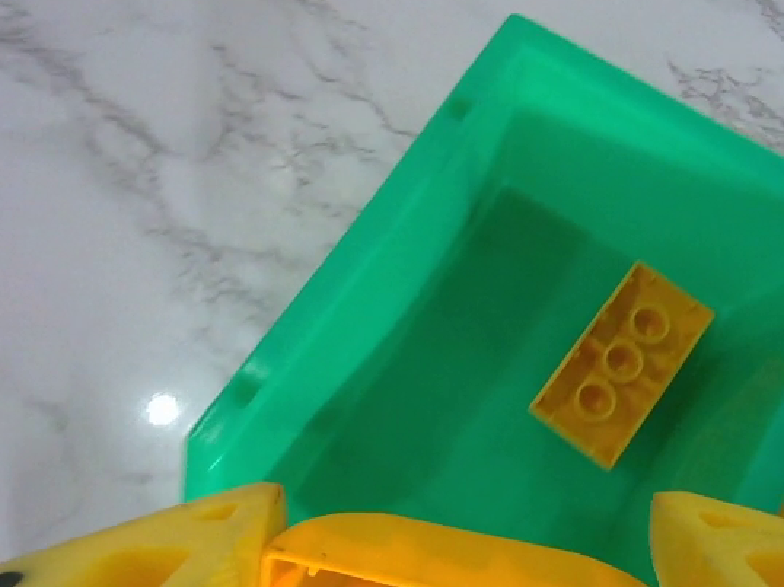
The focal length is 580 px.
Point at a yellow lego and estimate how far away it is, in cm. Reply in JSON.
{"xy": [614, 376], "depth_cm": 18.4}
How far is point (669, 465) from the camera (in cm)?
17.4
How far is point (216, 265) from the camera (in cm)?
22.2
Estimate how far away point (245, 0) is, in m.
0.255
